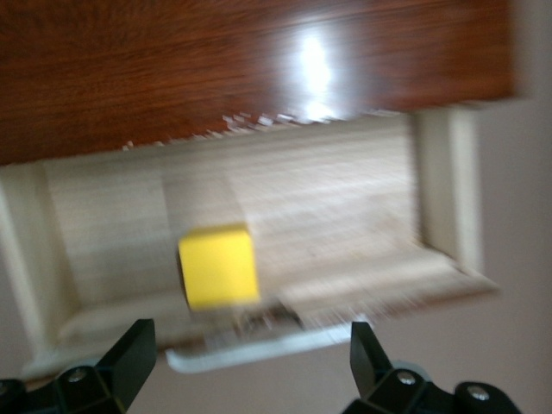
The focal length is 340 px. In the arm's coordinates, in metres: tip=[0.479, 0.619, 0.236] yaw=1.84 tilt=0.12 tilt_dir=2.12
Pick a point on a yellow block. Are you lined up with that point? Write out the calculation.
Yellow block: pixel (217, 259)
Spot straight below the gripper: (249, 280)
Gap right in the picture ≈ -0.023 m
Gap up in the picture ≈ 0.017 m
Picture right, in the arm's axes = (cos(yaw), sin(yaw)) = (cos(1.84), sin(1.84)) = (-0.266, 0.964)
Picture up, in the arm's axes = (-sin(yaw), cos(yaw)) = (-0.964, -0.266)
Move = gap right · picture right + gap up · picture up = -0.023 · (-0.266, 0.964) + 0.017 · (-0.964, -0.266) = (-0.010, -0.027) m
Goal = tip + move = (0.479, 0.619) + (-0.010, -0.027) = (0.469, 0.592) m
Distance to move = √((-0.010)² + (-0.027)²) = 0.029 m
Lined up (within 0.02 m)? 0.029 ≥ 0.02, so no
